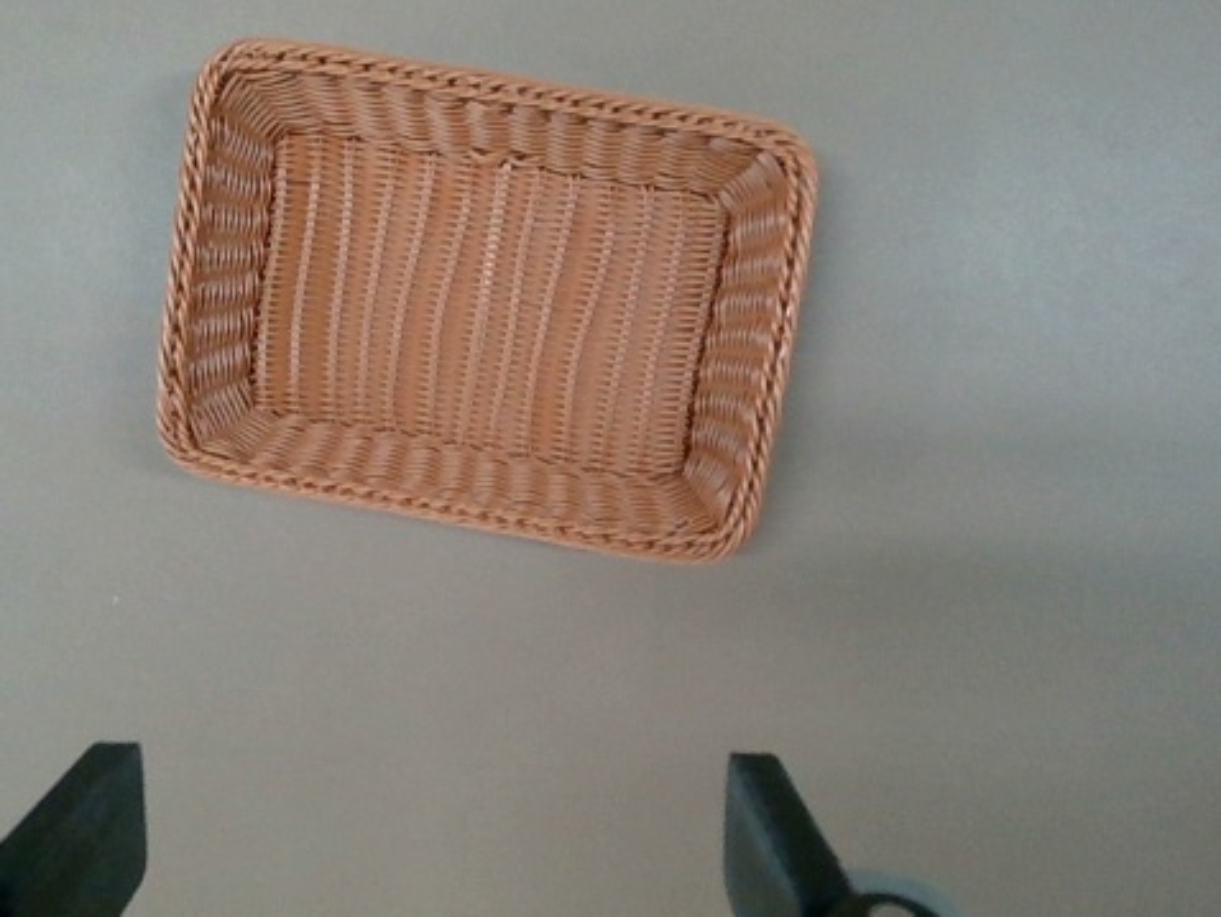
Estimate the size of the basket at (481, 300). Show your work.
Physical size ≈ 34.5 cm
Edge pixels: (173, 249), (788, 351)
Size in pixels = √((788 - 173)² + (351 - 249)²) = 623 px
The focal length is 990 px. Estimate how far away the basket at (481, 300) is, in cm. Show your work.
Distance = focal length · physical size / size in pixels = 990 · 34.5 / 623 = 54.8 cm
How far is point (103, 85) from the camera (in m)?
0.602
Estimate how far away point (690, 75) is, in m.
0.585
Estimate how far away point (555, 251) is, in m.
0.597
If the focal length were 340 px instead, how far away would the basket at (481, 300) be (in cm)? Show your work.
Distance = focal length · physical size / size in pixels = 340 · 34.5 / 623 = 18.8 cm
